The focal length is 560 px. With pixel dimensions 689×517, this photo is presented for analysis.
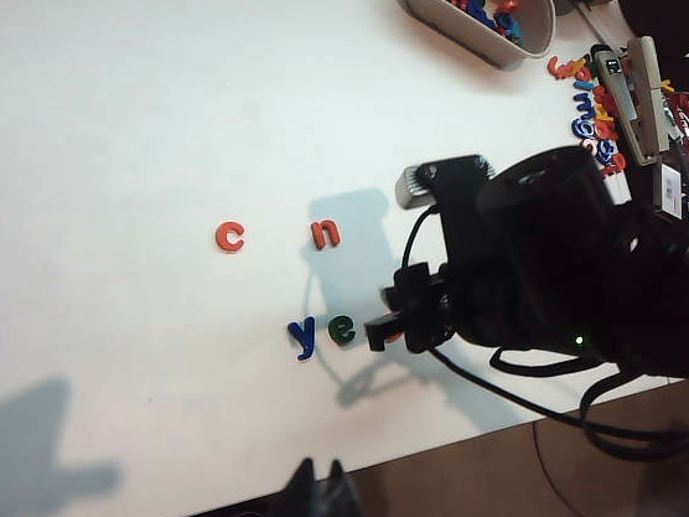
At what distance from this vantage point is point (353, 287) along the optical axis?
1.647ft

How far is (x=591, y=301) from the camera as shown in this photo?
0.264 metres

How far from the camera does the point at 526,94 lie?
66.1 centimetres

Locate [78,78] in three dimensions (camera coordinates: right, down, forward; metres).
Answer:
(-0.203, -0.138, 0.445)

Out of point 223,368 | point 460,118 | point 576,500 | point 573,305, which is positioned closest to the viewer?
point 573,305

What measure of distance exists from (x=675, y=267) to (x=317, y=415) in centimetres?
29.4

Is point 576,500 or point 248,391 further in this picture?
point 576,500

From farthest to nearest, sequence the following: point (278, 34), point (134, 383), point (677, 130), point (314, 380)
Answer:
1. point (677, 130)
2. point (278, 34)
3. point (314, 380)
4. point (134, 383)

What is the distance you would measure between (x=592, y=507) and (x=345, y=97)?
144.3cm

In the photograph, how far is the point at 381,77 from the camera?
1.881 ft

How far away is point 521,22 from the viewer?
0.662 metres

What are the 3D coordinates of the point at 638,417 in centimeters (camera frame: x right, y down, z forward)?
(88.8, 47.9, 166.4)

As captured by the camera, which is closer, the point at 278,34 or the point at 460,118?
the point at 278,34

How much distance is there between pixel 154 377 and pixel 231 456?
8.2 centimetres

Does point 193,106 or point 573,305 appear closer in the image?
point 573,305

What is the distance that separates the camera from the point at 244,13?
1.715 feet

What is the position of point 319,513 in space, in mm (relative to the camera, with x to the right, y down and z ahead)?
(-4, 41, 90)

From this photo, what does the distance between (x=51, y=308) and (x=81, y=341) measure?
0.099 feet

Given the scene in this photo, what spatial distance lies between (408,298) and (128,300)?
0.206 m

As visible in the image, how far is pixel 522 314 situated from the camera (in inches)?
12.29

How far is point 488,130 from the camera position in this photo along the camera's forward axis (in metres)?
0.621

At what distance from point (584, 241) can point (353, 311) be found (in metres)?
0.269

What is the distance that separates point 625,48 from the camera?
73.5 centimetres
